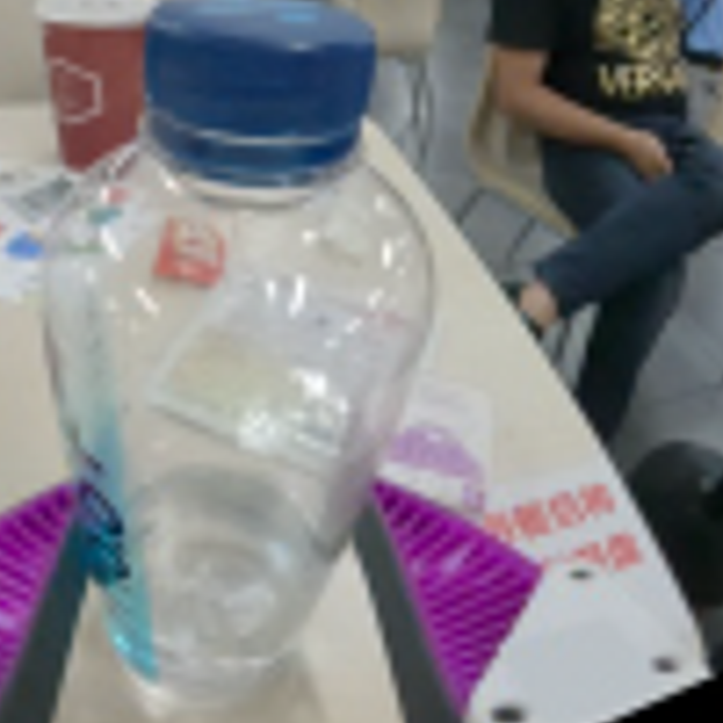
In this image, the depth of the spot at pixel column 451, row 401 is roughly 0.286 meters.
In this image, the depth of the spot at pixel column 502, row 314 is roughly 0.385 meters.
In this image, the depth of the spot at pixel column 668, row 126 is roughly 1.046 meters.
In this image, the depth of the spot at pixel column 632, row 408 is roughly 1.474 meters.
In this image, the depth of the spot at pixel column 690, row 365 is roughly 1.641 meters.
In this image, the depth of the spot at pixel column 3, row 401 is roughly 0.261 meters.
